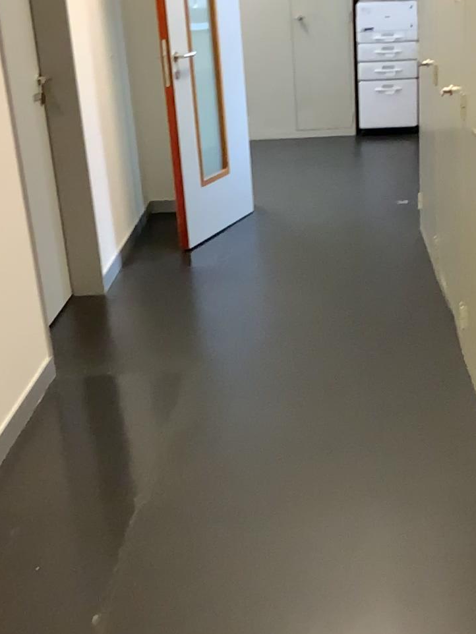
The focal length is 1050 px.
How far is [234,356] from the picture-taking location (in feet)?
14.1

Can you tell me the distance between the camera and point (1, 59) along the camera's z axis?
13.4 feet

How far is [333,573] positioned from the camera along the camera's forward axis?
2705 millimetres

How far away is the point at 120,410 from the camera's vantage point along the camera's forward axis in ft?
12.5

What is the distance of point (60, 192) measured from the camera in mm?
4840

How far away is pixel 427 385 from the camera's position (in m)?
3.86

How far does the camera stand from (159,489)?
127 inches

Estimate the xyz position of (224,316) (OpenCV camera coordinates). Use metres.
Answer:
(-0.06, 0.00, 4.80)

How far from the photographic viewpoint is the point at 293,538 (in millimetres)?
2887

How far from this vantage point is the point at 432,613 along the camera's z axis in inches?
98.3
